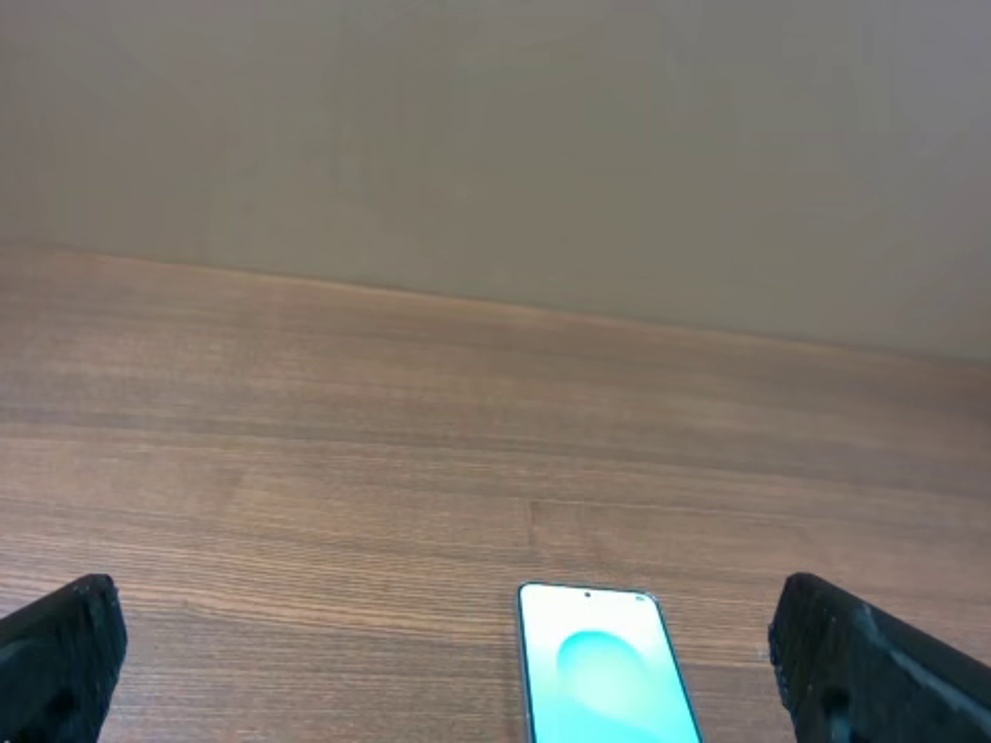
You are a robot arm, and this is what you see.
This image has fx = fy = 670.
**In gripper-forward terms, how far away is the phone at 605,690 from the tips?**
Only counting the approach direction, the phone at 605,690 is forward of the fingertip plane by 12.0 centimeters.

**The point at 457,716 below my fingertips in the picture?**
Yes.

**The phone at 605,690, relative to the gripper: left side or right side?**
In the photo, the phone at 605,690 is found to the right of the gripper.

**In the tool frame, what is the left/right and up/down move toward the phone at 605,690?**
The alignment correction needed for the phone at 605,690 in gripper coordinates is 6.4 centimeters to the right and 16.8 centimeters down.

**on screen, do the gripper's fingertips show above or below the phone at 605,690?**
The gripper's fingertips appear above the phone at 605,690 in the photo.

